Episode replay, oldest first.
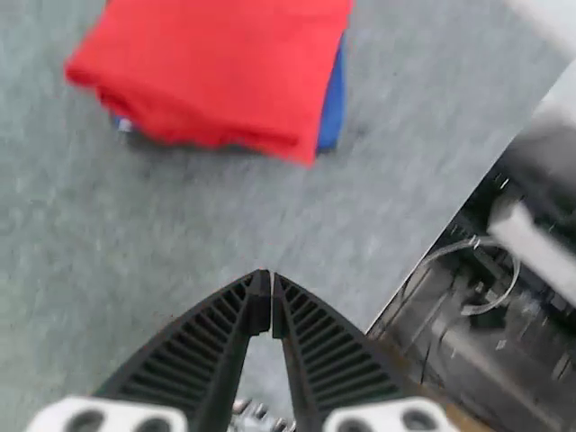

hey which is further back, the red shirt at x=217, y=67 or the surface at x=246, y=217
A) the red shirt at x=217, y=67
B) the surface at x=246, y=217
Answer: B
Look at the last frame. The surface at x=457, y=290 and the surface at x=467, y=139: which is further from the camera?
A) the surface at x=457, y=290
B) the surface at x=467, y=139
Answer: A
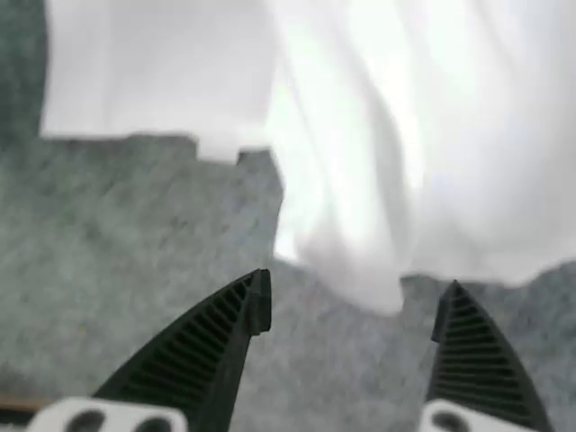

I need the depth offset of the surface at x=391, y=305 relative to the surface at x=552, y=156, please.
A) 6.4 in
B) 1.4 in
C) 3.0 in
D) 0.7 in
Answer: B
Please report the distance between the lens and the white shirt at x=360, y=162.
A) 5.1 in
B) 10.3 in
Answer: A
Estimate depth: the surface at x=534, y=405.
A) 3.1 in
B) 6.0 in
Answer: A
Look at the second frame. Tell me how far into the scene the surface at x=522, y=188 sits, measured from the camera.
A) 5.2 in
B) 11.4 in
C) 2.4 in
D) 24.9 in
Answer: A
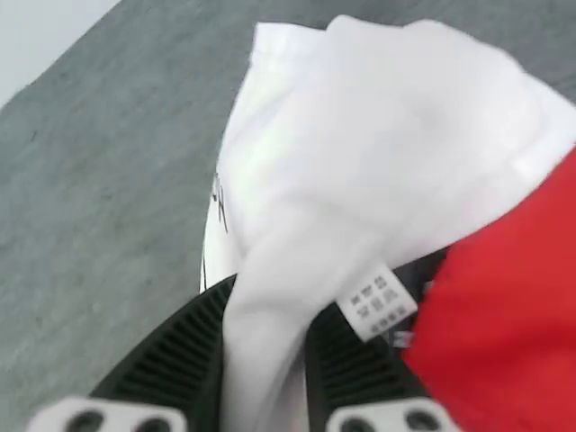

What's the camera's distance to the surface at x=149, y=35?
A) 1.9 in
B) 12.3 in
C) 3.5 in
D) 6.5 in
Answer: B
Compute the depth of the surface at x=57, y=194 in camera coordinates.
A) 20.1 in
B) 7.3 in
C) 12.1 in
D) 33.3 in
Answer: C
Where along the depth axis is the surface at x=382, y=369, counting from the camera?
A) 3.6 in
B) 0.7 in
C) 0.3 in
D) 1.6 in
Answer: A
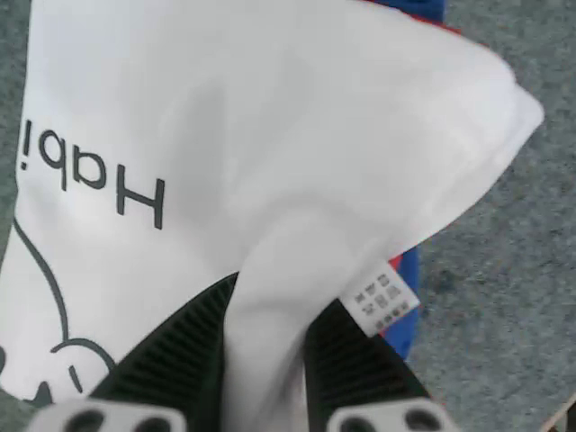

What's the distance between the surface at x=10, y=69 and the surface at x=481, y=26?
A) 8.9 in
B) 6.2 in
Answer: A
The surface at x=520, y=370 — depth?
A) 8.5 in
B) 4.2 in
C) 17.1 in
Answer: A
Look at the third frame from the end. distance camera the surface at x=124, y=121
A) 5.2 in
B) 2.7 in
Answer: A
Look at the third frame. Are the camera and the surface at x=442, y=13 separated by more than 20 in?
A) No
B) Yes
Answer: A
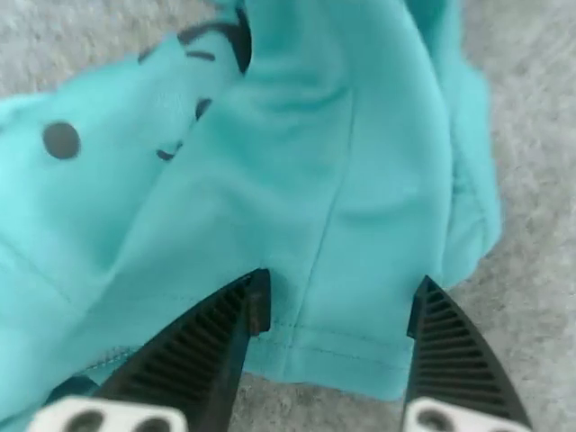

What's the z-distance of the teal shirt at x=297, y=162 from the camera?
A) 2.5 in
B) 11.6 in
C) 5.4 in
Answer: C
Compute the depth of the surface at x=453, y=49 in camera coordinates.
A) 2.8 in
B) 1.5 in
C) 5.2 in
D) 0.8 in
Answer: C
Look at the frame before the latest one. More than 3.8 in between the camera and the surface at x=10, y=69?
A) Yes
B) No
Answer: A
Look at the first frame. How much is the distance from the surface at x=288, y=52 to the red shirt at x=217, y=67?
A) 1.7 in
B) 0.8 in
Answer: A
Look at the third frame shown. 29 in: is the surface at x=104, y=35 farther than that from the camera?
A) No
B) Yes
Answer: A
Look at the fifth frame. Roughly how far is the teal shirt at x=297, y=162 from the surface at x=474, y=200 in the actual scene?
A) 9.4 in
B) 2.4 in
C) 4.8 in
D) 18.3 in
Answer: B
